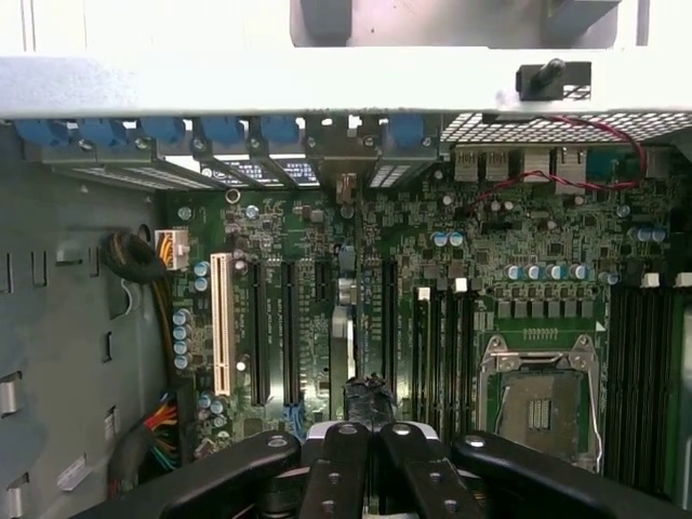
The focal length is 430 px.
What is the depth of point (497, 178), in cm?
24.5
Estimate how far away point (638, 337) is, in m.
0.265
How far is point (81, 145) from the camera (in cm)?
15.0
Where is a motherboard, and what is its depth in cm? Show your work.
Position in the image: (430, 285)
Edge pixels: (174, 309), (669, 319)
Apparent size = sqrt((669 - 174)^2 + (319 - 309)^2) = 495 px
True size: about 30.9 cm
Depth = focal length * true size / apparent size = 430 * 30.9 / 495 = 26.8 cm
